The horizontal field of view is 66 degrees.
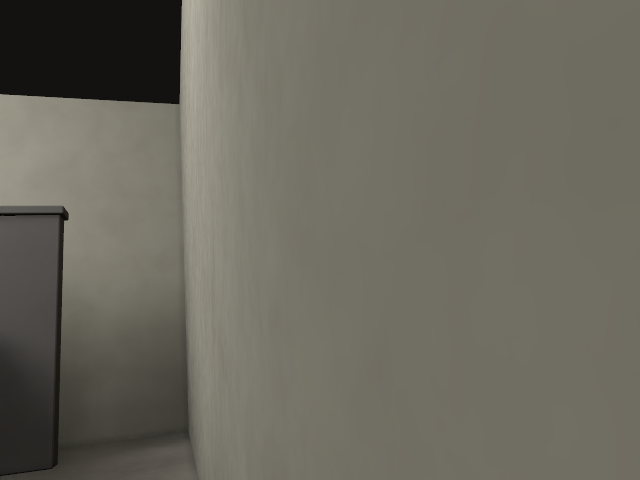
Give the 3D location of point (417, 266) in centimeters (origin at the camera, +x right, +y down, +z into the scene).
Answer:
(3.7, 1.0, 19.0)

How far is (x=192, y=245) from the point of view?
217.7cm

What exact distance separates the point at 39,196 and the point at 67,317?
2.938 ft

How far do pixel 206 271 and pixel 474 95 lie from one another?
1245 millimetres

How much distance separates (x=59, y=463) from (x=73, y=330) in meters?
0.979

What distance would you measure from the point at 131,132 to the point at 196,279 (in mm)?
2391

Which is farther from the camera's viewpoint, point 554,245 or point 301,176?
point 301,176

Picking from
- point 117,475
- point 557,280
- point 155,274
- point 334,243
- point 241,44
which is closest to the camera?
point 557,280

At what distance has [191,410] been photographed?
2.775 meters

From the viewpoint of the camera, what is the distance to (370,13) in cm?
22.8

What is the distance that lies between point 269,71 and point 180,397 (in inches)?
134.35

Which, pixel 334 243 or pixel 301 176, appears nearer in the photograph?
pixel 334 243

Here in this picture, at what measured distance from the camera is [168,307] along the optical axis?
3.605 metres

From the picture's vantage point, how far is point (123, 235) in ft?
11.933

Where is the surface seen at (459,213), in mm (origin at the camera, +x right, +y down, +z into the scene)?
(45, -9, 162)

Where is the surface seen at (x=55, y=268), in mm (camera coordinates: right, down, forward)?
(-1466, 158, 2745)

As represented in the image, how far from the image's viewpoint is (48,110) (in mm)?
3700

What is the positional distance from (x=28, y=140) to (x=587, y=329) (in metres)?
4.191

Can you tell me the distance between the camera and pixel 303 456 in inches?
14.39

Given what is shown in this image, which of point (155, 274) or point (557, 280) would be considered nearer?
point (557, 280)

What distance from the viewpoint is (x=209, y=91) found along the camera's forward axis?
1.116m

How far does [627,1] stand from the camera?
0.101m

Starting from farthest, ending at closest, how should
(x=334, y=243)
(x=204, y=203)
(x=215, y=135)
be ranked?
1. (x=204, y=203)
2. (x=215, y=135)
3. (x=334, y=243)
